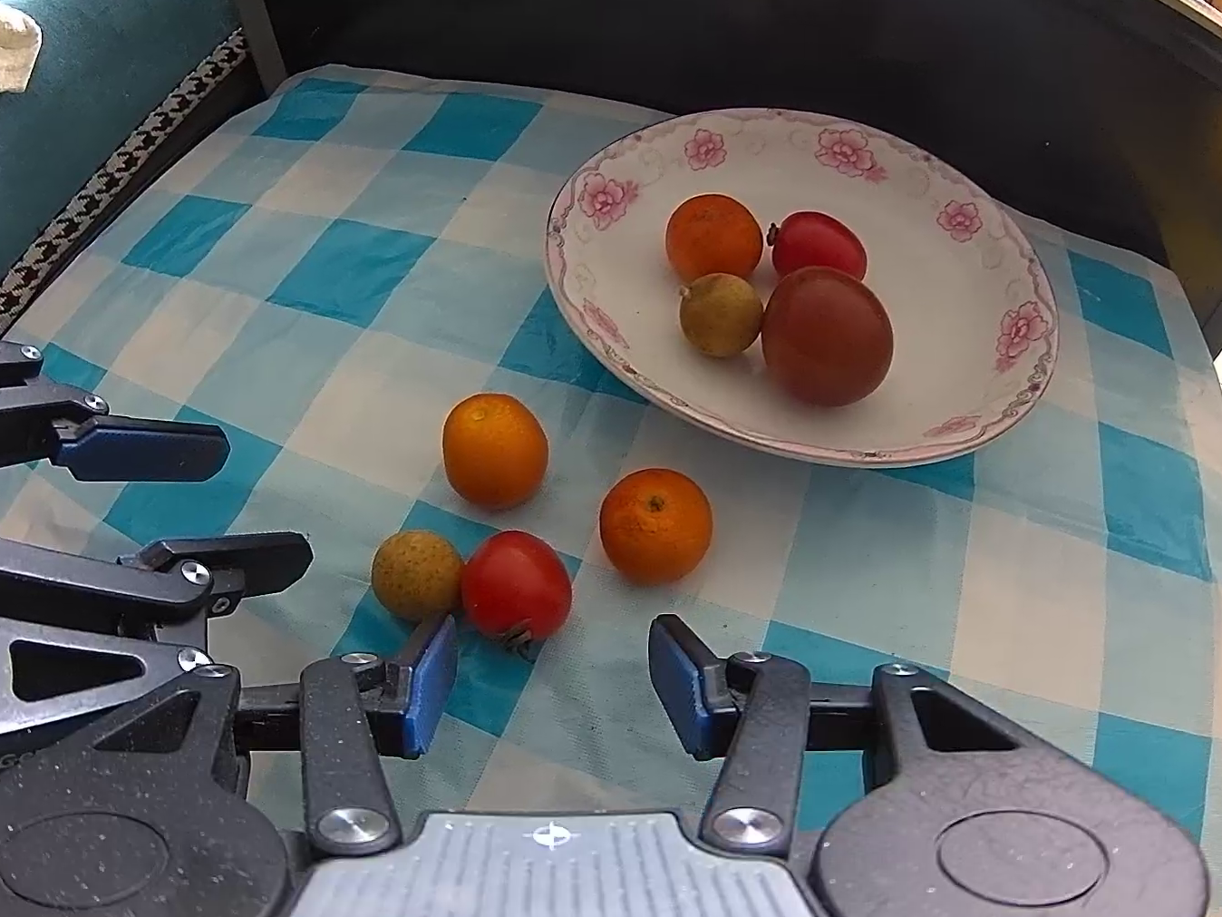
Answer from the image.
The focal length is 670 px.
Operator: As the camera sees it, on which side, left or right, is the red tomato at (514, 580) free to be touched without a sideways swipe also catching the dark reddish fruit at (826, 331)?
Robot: Left.
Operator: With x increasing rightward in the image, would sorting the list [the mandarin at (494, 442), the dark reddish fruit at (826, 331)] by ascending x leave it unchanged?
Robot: Yes.
